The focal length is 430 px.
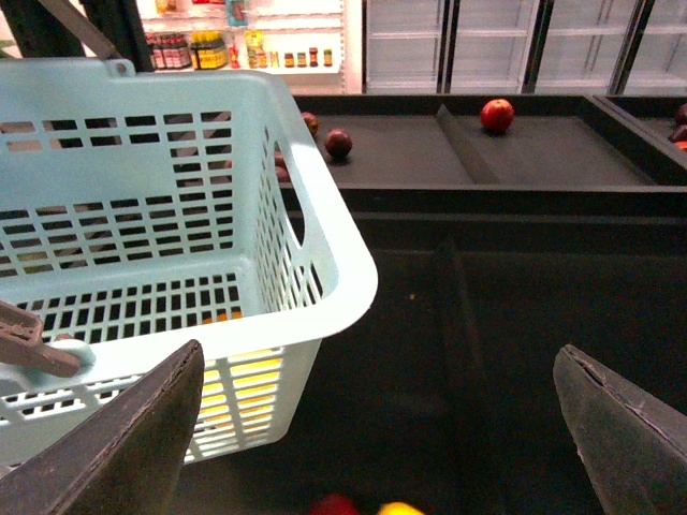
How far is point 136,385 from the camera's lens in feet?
0.26

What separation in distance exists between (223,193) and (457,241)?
502mm

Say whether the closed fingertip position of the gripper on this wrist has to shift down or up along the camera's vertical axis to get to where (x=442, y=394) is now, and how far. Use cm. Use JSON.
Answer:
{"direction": "down", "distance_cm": 14.0}

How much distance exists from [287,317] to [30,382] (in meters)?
0.09

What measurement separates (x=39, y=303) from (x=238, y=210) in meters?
0.21

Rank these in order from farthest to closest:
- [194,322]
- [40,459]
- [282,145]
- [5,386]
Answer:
[194,322], [282,145], [5,386], [40,459]

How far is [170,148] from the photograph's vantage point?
1.221 feet

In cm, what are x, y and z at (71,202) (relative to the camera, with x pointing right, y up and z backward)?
(-24.1, 5.3, -37.4)

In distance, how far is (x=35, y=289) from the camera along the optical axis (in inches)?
16.02

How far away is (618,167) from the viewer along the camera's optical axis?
102.3 centimetres

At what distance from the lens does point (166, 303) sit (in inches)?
16.46

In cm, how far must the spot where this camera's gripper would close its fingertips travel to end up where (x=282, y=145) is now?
23.4

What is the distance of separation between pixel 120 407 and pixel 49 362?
86 millimetres

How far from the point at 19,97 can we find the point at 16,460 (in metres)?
0.26

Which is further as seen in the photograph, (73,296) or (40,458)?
(73,296)

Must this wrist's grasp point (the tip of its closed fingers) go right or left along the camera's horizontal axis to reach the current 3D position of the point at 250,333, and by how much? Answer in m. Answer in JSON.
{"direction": "left", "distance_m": 0.045}

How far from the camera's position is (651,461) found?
7.2cm

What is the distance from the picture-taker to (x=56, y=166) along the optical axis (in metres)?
0.35

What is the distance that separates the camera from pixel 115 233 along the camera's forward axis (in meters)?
0.41

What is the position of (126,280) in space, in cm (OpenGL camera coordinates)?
(-22.0, -1.8, -42.9)

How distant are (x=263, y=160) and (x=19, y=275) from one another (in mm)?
259

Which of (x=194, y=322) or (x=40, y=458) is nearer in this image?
(x=40, y=458)

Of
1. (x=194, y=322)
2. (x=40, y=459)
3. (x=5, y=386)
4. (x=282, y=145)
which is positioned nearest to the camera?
(x=40, y=459)

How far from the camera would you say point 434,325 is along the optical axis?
0.62m

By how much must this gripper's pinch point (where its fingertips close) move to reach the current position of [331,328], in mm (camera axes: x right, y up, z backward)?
(-13, -4, -74)

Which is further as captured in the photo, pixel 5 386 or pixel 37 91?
pixel 37 91

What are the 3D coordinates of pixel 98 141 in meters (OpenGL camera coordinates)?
(-0.210, 0.104, -0.363)
